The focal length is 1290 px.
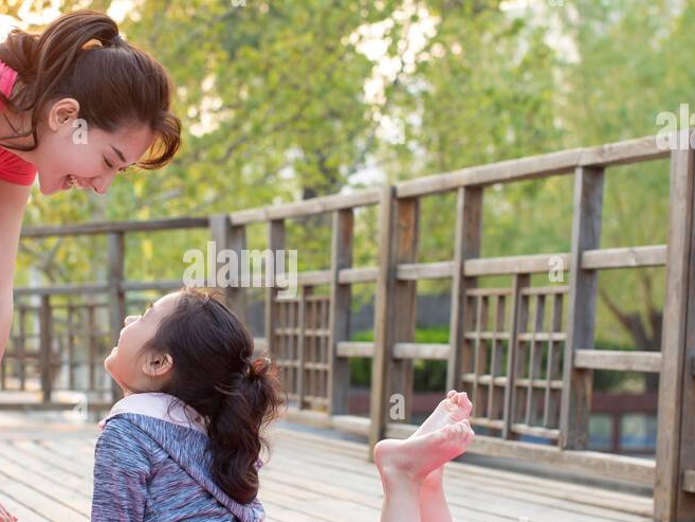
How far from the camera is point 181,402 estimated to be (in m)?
2.21

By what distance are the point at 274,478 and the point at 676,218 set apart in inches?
73.8

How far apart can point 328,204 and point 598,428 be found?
410 inches

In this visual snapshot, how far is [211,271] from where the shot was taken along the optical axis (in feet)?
23.4

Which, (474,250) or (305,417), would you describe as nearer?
(474,250)

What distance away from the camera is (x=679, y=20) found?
16.5 meters

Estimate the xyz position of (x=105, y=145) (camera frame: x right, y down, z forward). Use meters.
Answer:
(-0.40, -0.19, 2.10)

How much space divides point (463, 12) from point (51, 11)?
4.81 metres

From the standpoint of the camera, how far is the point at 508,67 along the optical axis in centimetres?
1683

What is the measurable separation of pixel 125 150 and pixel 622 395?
13471 mm

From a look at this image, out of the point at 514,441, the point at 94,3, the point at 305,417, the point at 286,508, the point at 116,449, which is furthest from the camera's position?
the point at 94,3

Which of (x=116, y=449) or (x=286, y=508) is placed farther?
(x=286, y=508)

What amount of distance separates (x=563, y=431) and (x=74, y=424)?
412 centimetres

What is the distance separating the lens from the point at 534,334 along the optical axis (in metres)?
4.70

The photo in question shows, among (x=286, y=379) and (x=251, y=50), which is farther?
(x=251, y=50)

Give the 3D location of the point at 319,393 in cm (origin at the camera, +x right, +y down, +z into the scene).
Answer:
(-14, 66, 640)

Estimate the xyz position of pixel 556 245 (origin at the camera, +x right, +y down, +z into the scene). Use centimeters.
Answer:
(263, -19, 1651)

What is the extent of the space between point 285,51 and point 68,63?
9.49 metres

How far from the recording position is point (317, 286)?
644cm

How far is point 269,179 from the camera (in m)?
13.6

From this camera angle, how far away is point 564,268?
14.9 feet

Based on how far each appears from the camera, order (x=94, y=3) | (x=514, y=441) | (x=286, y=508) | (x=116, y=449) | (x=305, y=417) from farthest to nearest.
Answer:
(x=94, y=3) → (x=305, y=417) → (x=514, y=441) → (x=286, y=508) → (x=116, y=449)

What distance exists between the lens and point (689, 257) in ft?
13.2
